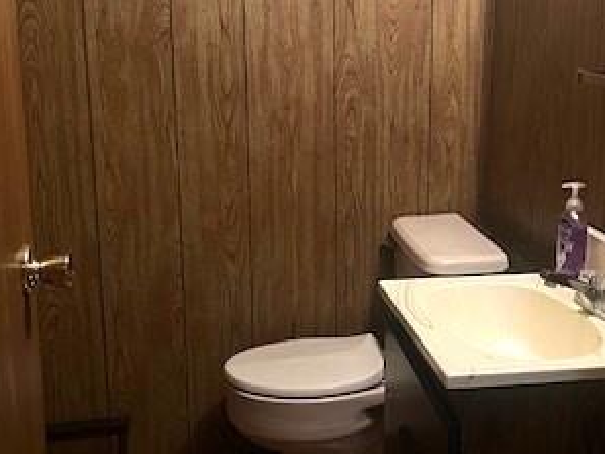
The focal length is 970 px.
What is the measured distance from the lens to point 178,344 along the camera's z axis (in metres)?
2.84

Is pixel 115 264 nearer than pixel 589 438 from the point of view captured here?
No

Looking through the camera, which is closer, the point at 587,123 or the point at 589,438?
the point at 589,438

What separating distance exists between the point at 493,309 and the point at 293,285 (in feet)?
3.18

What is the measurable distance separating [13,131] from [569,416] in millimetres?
924

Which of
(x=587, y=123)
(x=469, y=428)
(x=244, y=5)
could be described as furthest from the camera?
(x=244, y=5)

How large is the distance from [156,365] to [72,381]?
0.23 m

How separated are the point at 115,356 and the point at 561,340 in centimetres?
144

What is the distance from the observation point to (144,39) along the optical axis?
2.64m

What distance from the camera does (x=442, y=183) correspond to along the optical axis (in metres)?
2.83

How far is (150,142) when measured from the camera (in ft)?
8.86

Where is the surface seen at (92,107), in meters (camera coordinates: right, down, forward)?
(-0.55, -0.32, 2.67)

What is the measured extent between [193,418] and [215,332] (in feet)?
0.91

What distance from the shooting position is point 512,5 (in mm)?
2550

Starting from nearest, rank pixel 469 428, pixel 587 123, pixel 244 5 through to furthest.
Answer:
pixel 469 428 < pixel 587 123 < pixel 244 5

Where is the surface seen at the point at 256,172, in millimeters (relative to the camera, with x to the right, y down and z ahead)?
(-125, -152, 2758)

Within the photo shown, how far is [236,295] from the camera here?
283 centimetres

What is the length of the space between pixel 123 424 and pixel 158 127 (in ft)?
2.83

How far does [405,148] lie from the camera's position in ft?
9.16

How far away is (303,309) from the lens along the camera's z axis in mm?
2858

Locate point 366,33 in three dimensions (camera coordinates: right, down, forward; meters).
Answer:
(0.18, -0.54, 2.70)

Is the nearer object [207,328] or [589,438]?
[589,438]

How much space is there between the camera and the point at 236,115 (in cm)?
271
